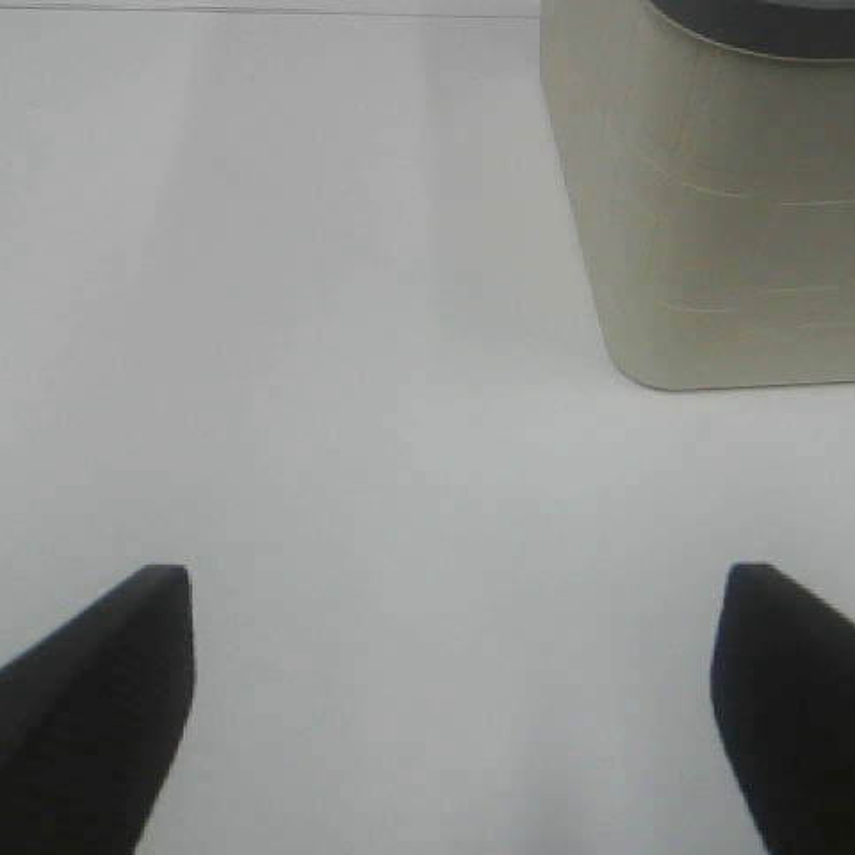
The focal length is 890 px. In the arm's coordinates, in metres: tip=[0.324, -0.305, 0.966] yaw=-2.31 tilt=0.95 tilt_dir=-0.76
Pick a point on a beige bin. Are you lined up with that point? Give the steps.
Beige bin: at (788, 223)
Spot straight below the gripper: below the picture
Error right in the picture: about 0.146 m
Error up in the picture: about 0.221 m
Picture right, in the arm's axes = (cos(yaw), sin(yaw)) = (cos(-2.31), sin(-2.31)) = (-0.674, -0.739)
Picture up, in the arm's axes = (-sin(yaw), cos(yaw)) = (0.739, -0.674)
Move = error right * picture right + error up * picture up = 0.146 * (-0.674, -0.739) + 0.221 * (0.739, -0.674) = (0.065, -0.257) m
Target = tip + move = (0.324, -0.305) + (0.065, -0.257) = (0.389, -0.562) m
Distance to move = sqrt(0.065^2 + (-0.257)^2) = 0.265 m
Lined up (within 0.02 m)? 0.265 >= 0.02, so no
